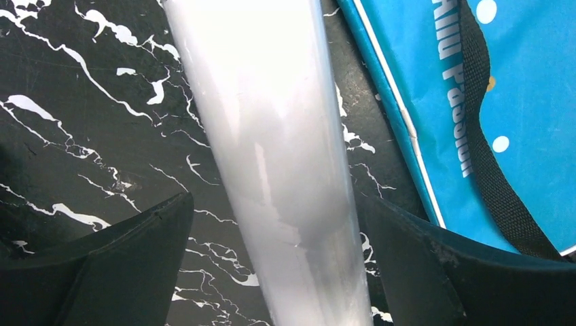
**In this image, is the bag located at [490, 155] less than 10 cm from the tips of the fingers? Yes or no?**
No.

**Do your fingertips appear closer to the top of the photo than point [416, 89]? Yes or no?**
No.

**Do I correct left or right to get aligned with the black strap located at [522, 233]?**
right

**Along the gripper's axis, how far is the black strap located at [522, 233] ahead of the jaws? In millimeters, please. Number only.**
5

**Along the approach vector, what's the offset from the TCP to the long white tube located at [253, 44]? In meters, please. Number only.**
0.012

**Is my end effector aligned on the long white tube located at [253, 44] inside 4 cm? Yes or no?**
No.

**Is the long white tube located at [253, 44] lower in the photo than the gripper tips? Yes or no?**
No.

